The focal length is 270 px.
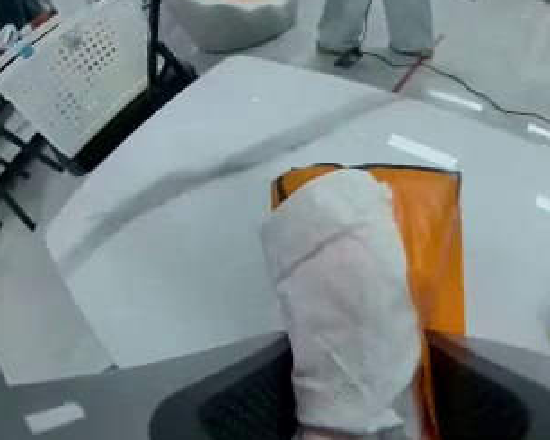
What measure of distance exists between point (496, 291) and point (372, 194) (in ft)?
0.689

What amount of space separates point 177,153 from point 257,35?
4.646 ft

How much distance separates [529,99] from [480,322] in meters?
1.249

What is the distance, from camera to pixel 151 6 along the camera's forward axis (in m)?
0.489

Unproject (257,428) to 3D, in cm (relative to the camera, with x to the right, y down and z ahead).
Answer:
(-1.0, 7.1, 8.5)

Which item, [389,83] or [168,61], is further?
[389,83]

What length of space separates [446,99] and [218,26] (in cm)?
128.9

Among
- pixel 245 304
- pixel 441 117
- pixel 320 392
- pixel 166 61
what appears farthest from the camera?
pixel 166 61

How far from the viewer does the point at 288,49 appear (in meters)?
1.389

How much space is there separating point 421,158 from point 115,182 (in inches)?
17.63

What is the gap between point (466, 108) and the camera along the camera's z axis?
0.842m

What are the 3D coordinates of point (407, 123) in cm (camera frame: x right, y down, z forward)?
(17.2, -13.2, 32.0)

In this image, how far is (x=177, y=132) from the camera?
17.47 inches

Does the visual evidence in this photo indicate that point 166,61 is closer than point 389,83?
Yes

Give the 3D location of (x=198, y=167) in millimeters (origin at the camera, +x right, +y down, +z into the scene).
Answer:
(-107, -70, 385)

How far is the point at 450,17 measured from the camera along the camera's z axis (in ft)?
4.139

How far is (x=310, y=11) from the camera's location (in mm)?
1651

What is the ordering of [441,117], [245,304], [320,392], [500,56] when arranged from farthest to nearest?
[500,56] > [441,117] > [245,304] > [320,392]

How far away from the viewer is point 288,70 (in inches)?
17.78

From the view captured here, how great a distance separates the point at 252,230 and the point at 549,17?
2772 mm

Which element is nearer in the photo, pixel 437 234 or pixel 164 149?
pixel 437 234

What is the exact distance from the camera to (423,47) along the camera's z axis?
40.95 inches

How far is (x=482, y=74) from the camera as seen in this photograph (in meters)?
0.917
